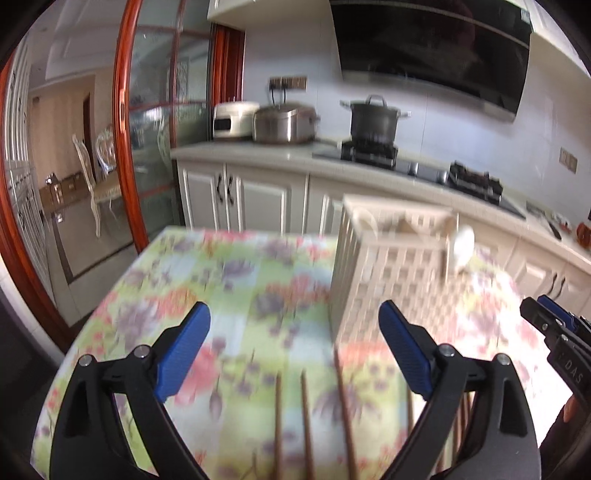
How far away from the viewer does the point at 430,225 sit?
23.9cm

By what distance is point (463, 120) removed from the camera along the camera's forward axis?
778mm

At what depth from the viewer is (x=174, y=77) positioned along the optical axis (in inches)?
36.76

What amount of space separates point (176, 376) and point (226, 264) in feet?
0.999

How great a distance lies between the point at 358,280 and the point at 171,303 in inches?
9.88

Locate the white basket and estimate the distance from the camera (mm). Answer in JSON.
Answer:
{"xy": [388, 269], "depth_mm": 178}

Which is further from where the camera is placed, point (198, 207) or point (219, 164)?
point (198, 207)

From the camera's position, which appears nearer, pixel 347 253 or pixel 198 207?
pixel 347 253

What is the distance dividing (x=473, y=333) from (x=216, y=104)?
1.677 m

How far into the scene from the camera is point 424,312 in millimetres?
210

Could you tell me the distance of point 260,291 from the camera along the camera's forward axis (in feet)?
1.046

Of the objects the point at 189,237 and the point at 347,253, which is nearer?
the point at 347,253

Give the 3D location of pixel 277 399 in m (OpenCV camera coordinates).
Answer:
(-0.016, 0.152, 0.184)

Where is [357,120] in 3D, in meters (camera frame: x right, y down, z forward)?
(0.246, -0.478, 0.771)

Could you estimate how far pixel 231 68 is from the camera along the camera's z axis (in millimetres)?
1177

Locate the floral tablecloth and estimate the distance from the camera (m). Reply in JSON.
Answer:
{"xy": [236, 288], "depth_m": 0.320}

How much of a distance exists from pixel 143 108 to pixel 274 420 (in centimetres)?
138.6

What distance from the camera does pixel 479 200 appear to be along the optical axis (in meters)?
0.518

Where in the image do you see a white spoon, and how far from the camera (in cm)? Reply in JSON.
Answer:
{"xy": [461, 245], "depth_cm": 20.5}

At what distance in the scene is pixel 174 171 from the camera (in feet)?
4.078
